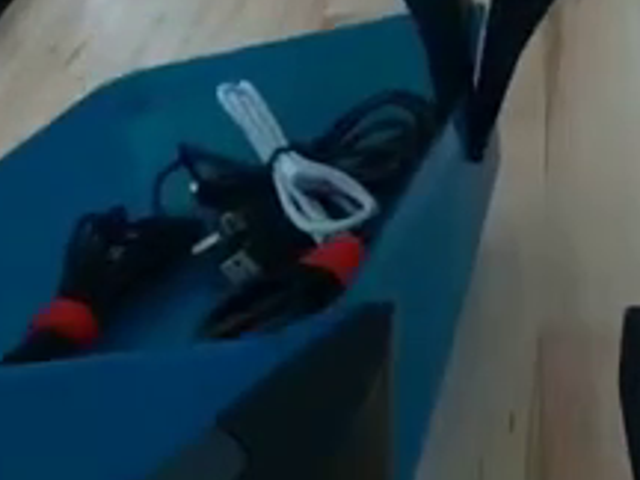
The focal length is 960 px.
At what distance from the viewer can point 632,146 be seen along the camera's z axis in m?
0.45

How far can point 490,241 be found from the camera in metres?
0.43

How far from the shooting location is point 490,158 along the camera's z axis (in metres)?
0.37

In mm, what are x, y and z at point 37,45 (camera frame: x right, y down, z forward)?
(-189, -132, 670)

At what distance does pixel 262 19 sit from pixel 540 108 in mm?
216

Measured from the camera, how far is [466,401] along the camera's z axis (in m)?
0.37

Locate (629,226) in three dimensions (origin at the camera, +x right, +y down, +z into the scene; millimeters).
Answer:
(139, -6, 416)

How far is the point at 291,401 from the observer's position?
8.0cm

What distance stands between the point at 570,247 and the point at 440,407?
0.10m

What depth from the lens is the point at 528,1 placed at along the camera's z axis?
282 mm

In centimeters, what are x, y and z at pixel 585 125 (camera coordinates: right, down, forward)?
(13.5, -5.8, 47.2)

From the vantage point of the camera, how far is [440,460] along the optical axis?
0.36 metres

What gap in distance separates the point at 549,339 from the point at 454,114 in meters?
0.12

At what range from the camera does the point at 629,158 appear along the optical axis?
0.45m

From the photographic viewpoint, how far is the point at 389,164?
14.32 inches
